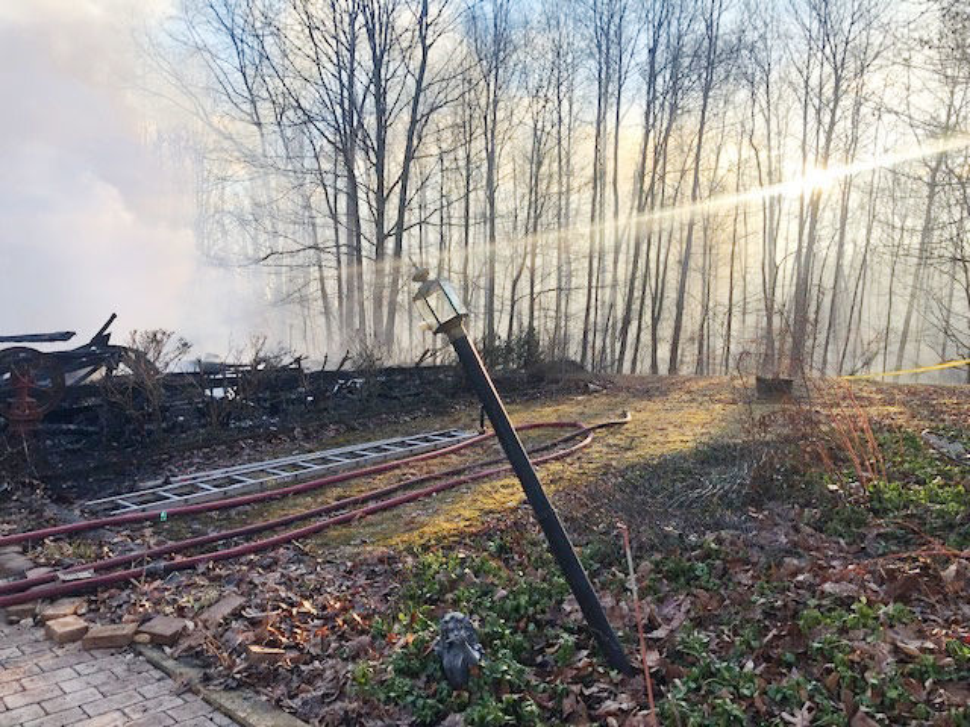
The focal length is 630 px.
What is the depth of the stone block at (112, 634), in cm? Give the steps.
Edges: (81, 638), (134, 635)
Real size: about 33.1 cm
Apparent size = sqrt((134 - 81)^2 + (638 - 635)^2) = 53 px
Depth = focal length * real size / apparent size = 630 * 33.1 / 53 = 393.5 cm
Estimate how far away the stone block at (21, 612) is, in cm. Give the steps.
Edges: (0, 616), (36, 610)
Real size: about 25.7 cm
Apparent size = sqrt((36 - 0)^2 + (616 - 610)^2) = 36 px
Depth = focal length * real size / apparent size = 630 * 25.7 / 36 = 449.8 cm
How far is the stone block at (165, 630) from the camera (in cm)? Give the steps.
Edges: (138, 629), (183, 632)
Real size: about 28.6 cm
Apparent size = sqrt((183 - 138)^2 + (632 - 629)^2) = 45 px
Depth = focal length * real size / apparent size = 630 * 28.6 / 45 = 400.4 cm
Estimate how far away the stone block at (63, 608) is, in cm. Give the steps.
Edges: (40, 613), (86, 603)
Real size: about 32.8 cm
Apparent size = sqrt((86 - 40)^2 + (613 - 603)^2) = 47 px
Depth = focal length * real size / apparent size = 630 * 32.8 / 47 = 439.7 cm
